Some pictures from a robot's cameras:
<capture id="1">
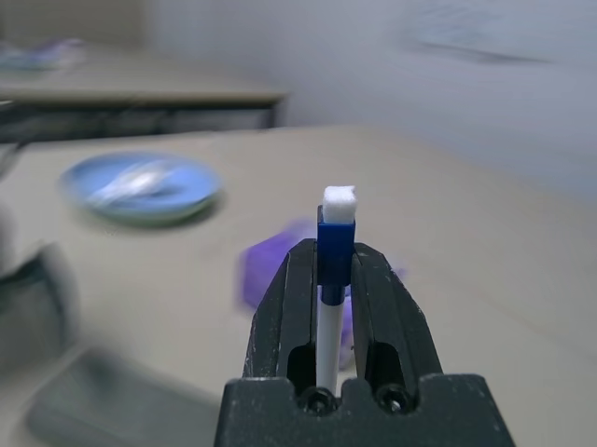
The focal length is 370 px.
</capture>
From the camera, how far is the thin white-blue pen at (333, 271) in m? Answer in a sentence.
It's roughly 0.124m from the lens.
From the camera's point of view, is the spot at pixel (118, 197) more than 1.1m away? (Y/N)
N.
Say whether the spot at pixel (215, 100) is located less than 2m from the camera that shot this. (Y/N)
Y.
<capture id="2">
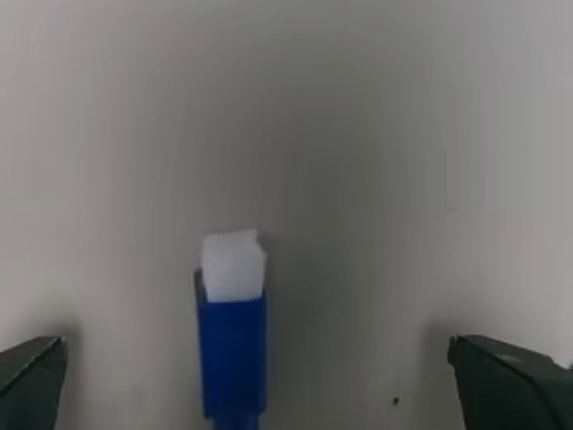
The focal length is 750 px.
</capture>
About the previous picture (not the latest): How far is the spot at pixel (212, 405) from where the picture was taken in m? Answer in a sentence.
I'd say 0.231m.
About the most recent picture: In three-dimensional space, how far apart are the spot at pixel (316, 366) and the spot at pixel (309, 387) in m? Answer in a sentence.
The distance is about 0.005m.
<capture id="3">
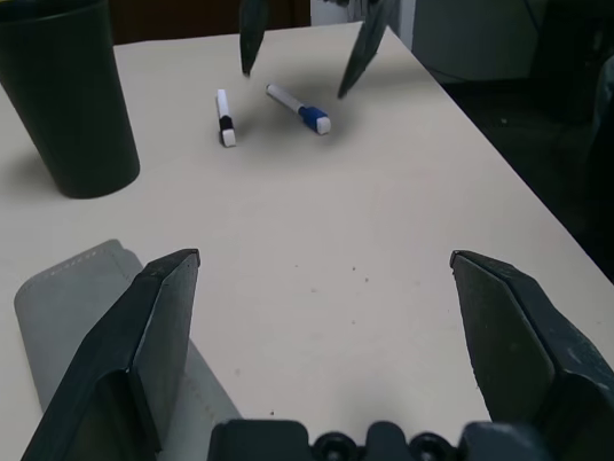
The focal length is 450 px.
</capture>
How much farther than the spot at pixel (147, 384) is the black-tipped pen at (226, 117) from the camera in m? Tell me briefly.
Looks like 0.290m.
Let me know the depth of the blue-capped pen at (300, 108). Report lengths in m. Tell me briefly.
Depth: 0.384m.
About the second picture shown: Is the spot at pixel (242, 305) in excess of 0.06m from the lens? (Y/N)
Y.
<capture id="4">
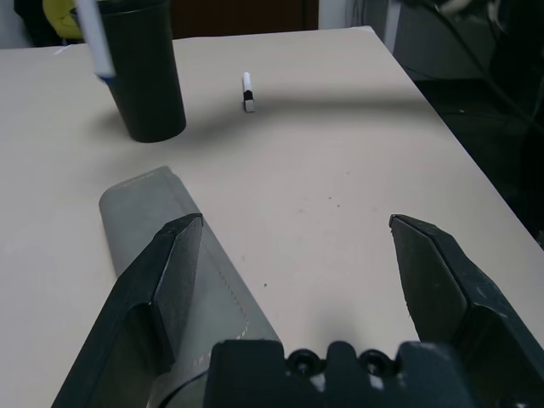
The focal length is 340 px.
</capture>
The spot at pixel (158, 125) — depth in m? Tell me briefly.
Estimated at 0.319m.
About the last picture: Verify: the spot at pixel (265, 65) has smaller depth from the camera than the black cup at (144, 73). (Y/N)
N.
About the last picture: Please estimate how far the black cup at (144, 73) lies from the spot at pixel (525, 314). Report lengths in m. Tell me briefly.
Roughly 0.313m.
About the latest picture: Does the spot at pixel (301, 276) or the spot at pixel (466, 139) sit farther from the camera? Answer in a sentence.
The spot at pixel (466, 139) is further away.
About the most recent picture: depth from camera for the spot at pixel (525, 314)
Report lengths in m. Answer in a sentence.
It's about 0.165m away.
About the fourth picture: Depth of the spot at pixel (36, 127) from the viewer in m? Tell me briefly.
About 0.374m.
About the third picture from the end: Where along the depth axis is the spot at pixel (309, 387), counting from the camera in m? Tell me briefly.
Approximately 0.144m.
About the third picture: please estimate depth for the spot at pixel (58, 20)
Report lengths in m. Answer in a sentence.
It's 0.235m away.
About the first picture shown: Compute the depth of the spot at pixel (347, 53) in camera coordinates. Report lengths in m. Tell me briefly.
Roughly 1.522m from the viewpoint.
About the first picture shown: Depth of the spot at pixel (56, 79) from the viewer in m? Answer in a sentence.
I'd say 1.091m.
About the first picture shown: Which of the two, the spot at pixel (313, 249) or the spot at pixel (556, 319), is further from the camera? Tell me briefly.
The spot at pixel (556, 319), by depth.
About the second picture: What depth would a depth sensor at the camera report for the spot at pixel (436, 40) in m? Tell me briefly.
0.122m or so.
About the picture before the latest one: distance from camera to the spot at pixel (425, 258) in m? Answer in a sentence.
That's 0.239m.
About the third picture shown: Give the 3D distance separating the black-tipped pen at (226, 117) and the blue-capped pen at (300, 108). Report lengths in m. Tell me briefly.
About 0.063m, straight-line.
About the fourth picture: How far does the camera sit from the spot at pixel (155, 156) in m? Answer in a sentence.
The spot at pixel (155, 156) sits about 0.309m away.
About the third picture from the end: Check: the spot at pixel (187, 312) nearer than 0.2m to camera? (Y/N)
Y.
